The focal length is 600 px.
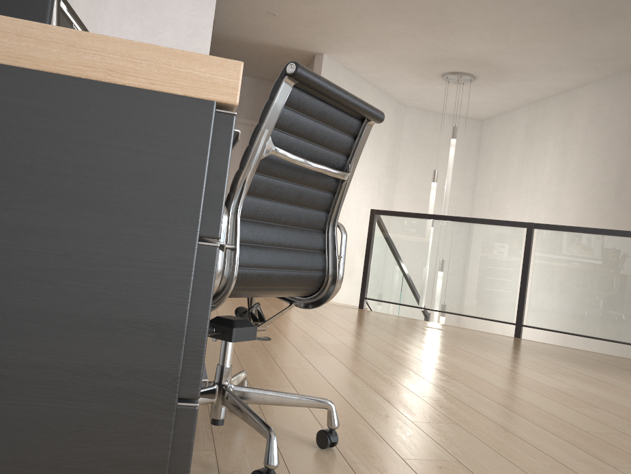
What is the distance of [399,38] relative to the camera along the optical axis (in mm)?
5943

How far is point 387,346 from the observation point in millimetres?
3827

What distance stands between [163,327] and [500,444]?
1760 mm

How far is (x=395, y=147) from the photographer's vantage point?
8.49 m

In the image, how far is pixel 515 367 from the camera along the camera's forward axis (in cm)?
362

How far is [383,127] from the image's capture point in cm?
813

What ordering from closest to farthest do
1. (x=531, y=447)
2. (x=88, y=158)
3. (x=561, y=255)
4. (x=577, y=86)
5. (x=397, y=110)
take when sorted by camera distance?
(x=88, y=158)
(x=531, y=447)
(x=561, y=255)
(x=577, y=86)
(x=397, y=110)

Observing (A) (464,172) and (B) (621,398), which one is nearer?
(B) (621,398)

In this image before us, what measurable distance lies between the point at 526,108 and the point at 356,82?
7.41 feet

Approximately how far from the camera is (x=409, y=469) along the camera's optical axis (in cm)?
168

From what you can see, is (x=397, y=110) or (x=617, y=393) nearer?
(x=617, y=393)

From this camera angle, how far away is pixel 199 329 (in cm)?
57

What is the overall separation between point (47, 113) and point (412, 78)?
23.3 feet

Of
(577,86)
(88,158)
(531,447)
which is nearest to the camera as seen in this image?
(88,158)

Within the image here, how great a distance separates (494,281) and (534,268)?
0.36 metres

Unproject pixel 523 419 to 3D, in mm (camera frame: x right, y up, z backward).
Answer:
(827, -722, -2404)

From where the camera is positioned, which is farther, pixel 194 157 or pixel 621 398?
pixel 621 398

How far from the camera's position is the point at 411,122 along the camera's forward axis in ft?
28.4

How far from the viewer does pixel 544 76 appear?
21.4 feet

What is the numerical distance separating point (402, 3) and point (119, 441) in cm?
513

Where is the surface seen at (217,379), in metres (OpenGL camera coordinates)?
(-0.27, -0.39, -1.67)

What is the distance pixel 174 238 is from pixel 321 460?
4.18 ft

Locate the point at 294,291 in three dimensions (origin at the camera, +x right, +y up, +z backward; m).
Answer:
(-0.06, -0.15, -1.71)
